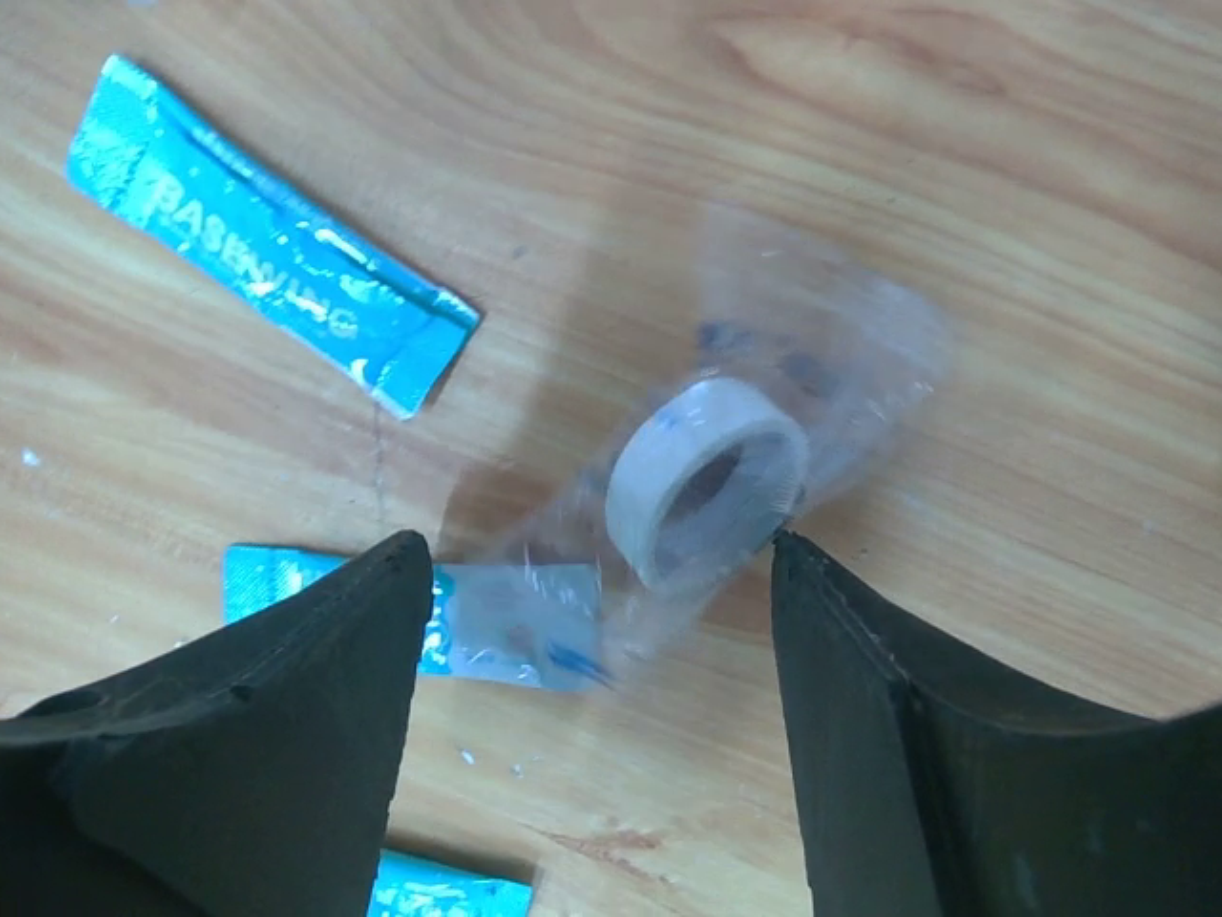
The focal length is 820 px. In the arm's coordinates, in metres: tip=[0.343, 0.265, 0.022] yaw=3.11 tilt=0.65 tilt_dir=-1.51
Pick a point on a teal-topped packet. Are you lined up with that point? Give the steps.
Teal-topped packet: at (157, 167)
Spot straight below the gripper: (595, 539)
Offset right in the image: about -0.076 m
Offset up in the image: about 0.069 m
Image right, in the arm's axes = (cos(yaw), sin(yaw)) = (cos(3.11), sin(3.11)) = (-1.000, 0.032)
Image up, in the arm's axes = (-sin(yaw), cos(yaw)) = (-0.032, -1.000)
Move = offset right * image right + offset up * image up = -0.076 * (-1.000, 0.032) + 0.069 * (-0.032, -1.000) = (0.074, -0.071) m
Goal = tip + move = (0.343, 0.265) + (0.074, -0.071) = (0.417, 0.194) m
Distance to move = sqrt(0.074^2 + (-0.071)^2) = 0.103 m
Lined up (within 0.02 m)? 0.103 >= 0.02, so no
